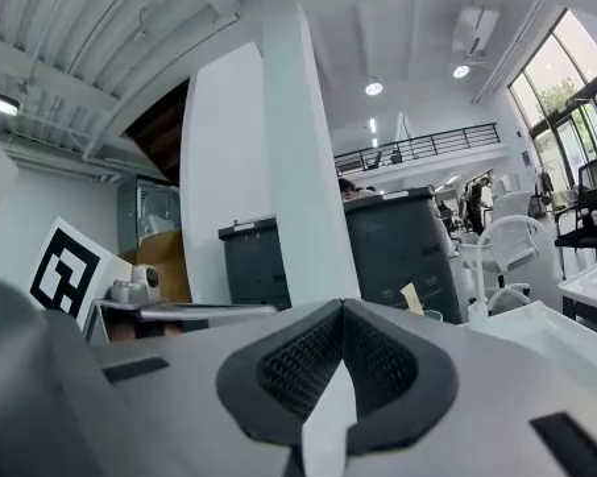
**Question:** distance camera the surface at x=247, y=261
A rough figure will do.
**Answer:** Its depth is about 113 cm.

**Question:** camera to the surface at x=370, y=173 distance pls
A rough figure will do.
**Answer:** About 492 cm.

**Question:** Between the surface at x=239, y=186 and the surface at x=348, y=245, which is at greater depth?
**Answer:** The surface at x=239, y=186, it's more distant.

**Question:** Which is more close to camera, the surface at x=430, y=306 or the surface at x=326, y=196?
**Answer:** The surface at x=326, y=196, I think.

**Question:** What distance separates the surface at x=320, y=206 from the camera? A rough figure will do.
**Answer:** The depth is 64 cm.

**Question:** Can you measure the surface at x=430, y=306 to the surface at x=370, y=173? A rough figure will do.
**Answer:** 480 cm or so.

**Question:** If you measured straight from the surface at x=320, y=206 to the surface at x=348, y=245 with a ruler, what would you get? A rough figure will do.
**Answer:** Estimated: 24 cm.

